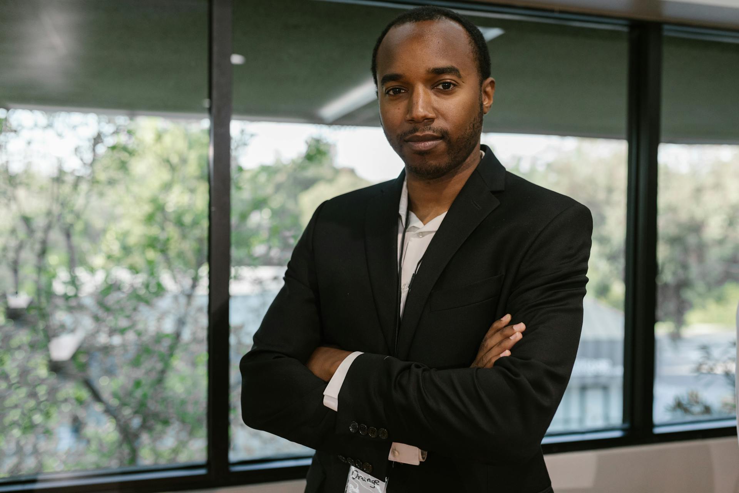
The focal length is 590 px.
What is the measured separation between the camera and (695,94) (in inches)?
113

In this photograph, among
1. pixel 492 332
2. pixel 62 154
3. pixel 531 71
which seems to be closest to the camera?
pixel 492 332

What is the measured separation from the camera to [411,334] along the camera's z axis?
1.35 meters

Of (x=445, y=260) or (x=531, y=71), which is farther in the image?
(x=531, y=71)

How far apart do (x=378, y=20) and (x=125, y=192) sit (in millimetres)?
1247

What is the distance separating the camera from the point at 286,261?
239cm

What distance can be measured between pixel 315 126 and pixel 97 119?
82 centimetres

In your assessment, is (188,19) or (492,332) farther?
(188,19)

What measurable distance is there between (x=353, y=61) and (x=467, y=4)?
1.75ft

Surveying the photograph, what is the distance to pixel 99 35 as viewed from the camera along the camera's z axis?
2238 millimetres

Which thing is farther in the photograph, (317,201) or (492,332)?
(317,201)

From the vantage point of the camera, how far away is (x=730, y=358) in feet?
9.61

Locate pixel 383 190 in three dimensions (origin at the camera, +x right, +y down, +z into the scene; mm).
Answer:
(37, -153, 1604)

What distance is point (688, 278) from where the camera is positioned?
2.85 metres

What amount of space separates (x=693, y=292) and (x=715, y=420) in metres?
0.63

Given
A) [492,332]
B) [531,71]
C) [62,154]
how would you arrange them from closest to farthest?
[492,332] → [62,154] → [531,71]

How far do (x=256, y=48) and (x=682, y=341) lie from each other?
7.84ft

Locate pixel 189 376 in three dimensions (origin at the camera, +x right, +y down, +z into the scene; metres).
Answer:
(-0.71, 0.51, 2.32)

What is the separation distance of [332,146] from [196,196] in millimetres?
577

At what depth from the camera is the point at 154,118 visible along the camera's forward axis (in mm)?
2271

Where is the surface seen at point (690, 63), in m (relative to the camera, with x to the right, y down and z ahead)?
(1.55, -0.88, 2.84)

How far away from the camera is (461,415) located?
1.18 m

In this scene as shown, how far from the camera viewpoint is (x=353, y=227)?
1545mm
